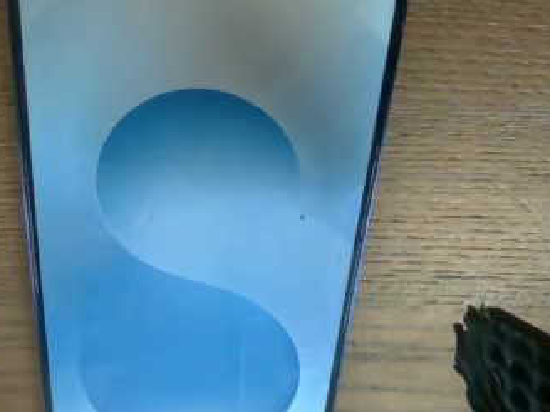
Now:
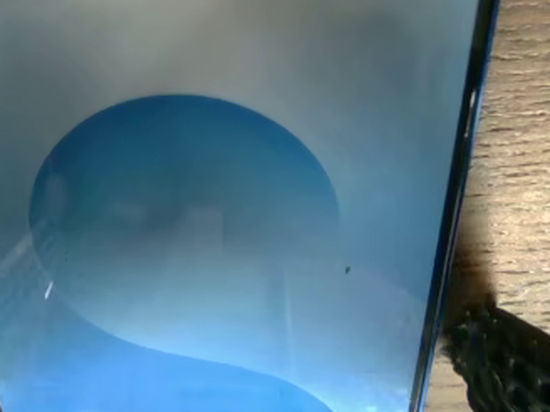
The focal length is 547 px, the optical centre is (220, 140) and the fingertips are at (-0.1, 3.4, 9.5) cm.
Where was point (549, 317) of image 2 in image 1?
[438, 274]
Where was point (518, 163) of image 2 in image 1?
[417, 158]
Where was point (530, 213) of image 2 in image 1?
[425, 195]
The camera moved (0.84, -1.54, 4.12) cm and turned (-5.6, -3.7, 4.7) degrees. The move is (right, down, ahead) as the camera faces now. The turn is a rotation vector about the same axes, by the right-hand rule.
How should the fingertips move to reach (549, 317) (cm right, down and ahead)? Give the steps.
Same point in image 1: (438, 274)
Lens distortion: small
Corrected for the turn = (438, 274) rotated by (5.6, 3.7, -4.7) degrees = (484, 202)
Parallax in y = 202 - 317 = -115 px
Pixels from centre = 202 - 140 = 62 px
Depth = (focal length · move down - pixels from centre · move ahead) / parallax = (547 · (-1.54) - 62 · 4.12) / (-115) = (-842.38 - 255.44) / (-115) = -1097.82 / (-115) = 9.5 cm
Right of the camera = (x - centre x) · depth / focal length = (549 - 220) · 9.5 / 547 = 5.7 cm
Down from the camera = (y - centre y) · depth / focal length = (317 - 140) · 9.5 / 547 = 3.1 cm
Offset = (right, down, depth) - fingertips = (5.7, 3.1, 9.5) - (-0.1, 3.4, 9.5) = (5.8, -0.3, 0.0) cm
Between the fingers? no
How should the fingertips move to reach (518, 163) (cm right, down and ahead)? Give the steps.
Same point in image 1: (417, 158)
Lens distortion: small
Corrected for the turn = (417, 158) rotated by (5.6, 3.7, -4.7) degrees = (457, 86)
Parallax in y = 86 - 163 = -77 px
Pixels from centre = 86 - 140 = -54 px
Depth = (focal length · move down - pixels from centre · move ahead) / parallax = (547 · (-1.54) - (-54) · 4.12) / (-77) = (-842.38 - (-222.48)) / (-77) = -619.9 / (-77) = 8.1 cm
Right of the camera = (x - centre x) · depth / focal length = (518 - 220) · 8.1 / 547 = 4.4 cm
Down from the camera = (y - centre y) · depth / focal length = (163 - 140) · 8.1 / 547 = 0.3 cm
Offset = (right, down, depth) - fingertips = (4.4, 0.3, 8.1) - (-0.1, 3.4, 9.5) = (4.5, -3.1, -1.4) cm
Between the fingers? no
